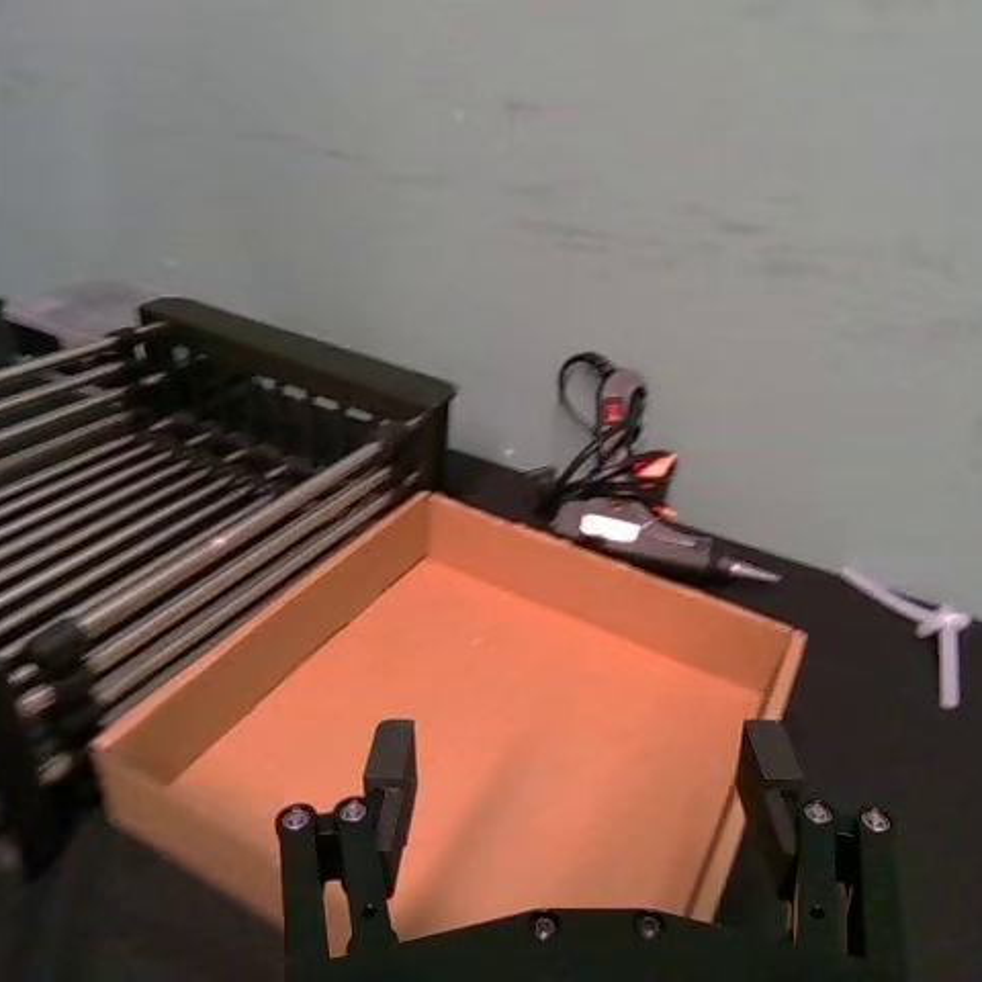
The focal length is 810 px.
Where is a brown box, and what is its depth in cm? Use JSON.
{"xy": [575, 690], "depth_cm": 36.9}
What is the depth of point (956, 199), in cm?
36.2
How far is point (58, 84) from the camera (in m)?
0.570
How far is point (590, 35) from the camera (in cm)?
39.9
